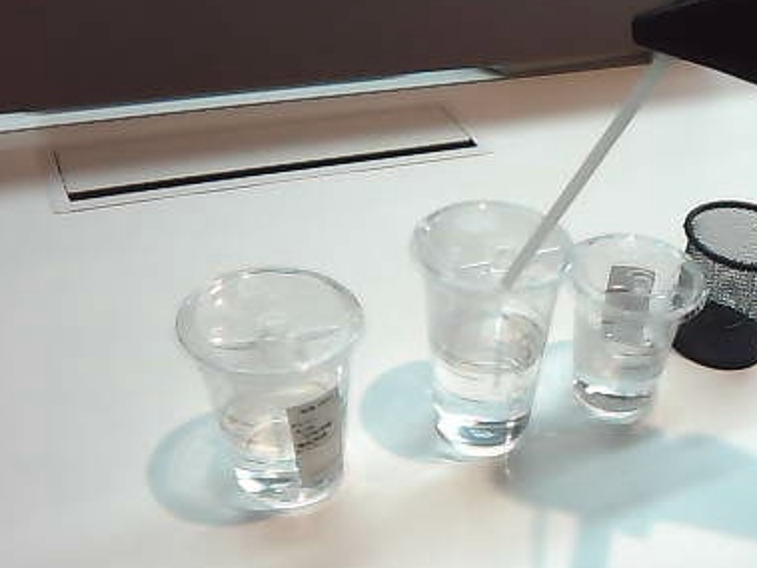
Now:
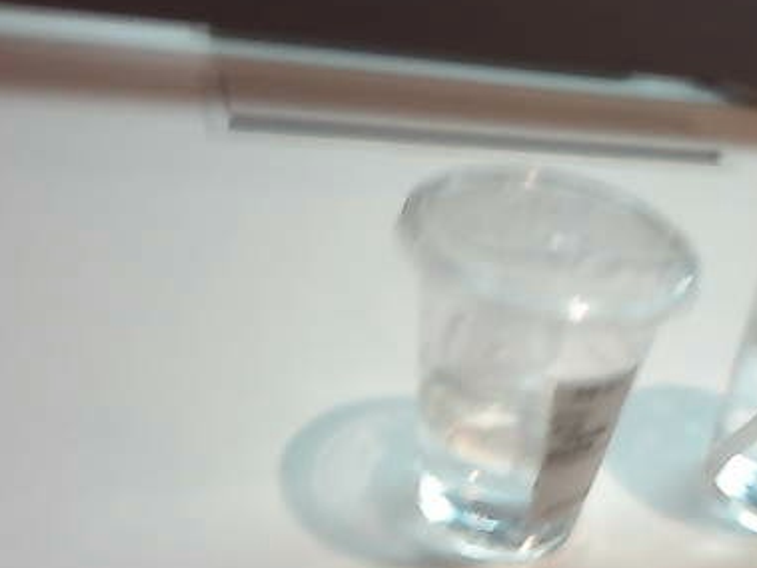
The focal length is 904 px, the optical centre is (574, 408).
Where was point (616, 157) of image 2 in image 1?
[385, 162]
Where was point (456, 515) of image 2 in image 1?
[258, 486]
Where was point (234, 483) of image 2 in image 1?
[118, 490]
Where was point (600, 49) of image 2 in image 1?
[364, 62]
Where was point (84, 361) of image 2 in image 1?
[3, 426]
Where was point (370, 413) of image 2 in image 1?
[202, 425]
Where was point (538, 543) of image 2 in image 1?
[313, 493]
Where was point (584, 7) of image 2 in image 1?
[341, 33]
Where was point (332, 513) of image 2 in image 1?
[184, 497]
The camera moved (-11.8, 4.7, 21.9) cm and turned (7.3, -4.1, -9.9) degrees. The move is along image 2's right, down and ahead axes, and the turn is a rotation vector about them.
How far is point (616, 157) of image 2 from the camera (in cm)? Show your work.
Same point in image 1: (385, 162)
Lens distortion: small
Corrected for the turn = (385, 162) rotated by (-7.3, 4.1, 9.9) degrees = (489, 262)
Disparity in x = 489 - 616 = -127 px
Pixels from centre = 489 - 574 = -85 px
Depth = (focal length * move right - pixels from centre * move ahead) / disparity = (904 * (-11.8) - (-85) * 21.9) / (-127) = (-10667.2 - (-1861.5)) / (-127) = -8805.7 / (-127) = 69.3 cm
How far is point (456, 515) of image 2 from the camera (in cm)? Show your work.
Same point in image 1: (258, 486)
Lens distortion: small
Corrected for the turn = (258, 486) rotated by (-7.3, 4.1, 9.9) degrees = (306, 550)
Disparity in x = 306 - 456 = -150 px
Pixels from centre = 306 - 574 = -268 px
Depth = (focal length * move right - pixels from centre * move ahead) / disparity = (904 * (-11.8) - (-268) * 21.9) / (-150) = (-10667.2 - (-5869.2)) / (-150) = -4798 / (-150) = 32.0 cm
